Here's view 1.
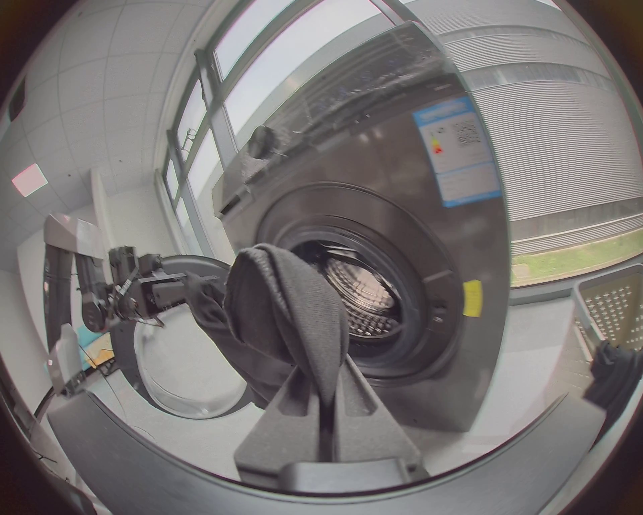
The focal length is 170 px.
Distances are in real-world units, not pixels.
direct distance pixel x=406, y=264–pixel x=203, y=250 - 2.727 m
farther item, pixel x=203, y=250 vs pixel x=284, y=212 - pixel x=203, y=250
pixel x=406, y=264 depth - 0.227 m
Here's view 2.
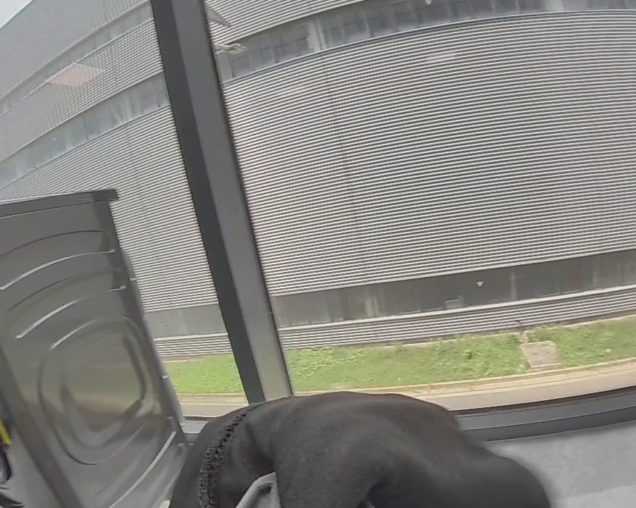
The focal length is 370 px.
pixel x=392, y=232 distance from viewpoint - 0.893 m
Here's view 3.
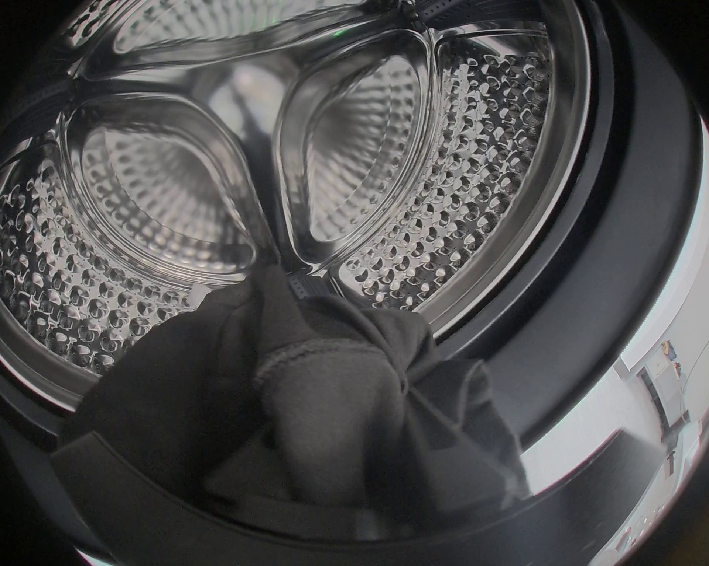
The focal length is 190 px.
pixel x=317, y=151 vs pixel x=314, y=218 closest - pixel x=317, y=151
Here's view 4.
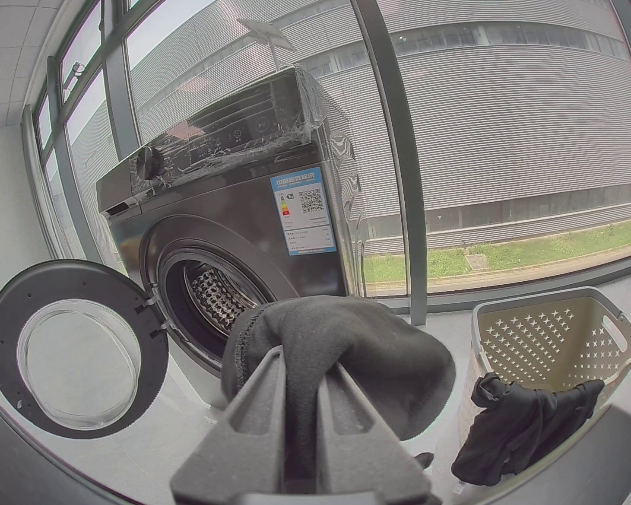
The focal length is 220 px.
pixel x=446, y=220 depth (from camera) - 0.839 m
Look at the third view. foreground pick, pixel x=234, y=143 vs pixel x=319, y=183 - pixel x=234, y=143
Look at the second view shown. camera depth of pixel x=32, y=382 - 0.470 m
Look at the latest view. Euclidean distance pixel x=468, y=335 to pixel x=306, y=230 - 0.872 m
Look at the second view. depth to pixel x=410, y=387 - 0.975 m
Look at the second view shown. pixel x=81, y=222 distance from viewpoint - 0.644 m
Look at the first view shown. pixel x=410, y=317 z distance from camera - 0.247 m
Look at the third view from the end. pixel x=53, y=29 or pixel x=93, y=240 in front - pixel x=93, y=240
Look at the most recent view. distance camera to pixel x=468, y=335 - 0.784 m
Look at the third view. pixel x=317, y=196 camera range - 0.247 m
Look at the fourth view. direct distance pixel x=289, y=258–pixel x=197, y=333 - 0.405 m
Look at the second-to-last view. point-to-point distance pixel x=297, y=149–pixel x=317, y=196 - 0.074 m
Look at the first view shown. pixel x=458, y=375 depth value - 0.221 m
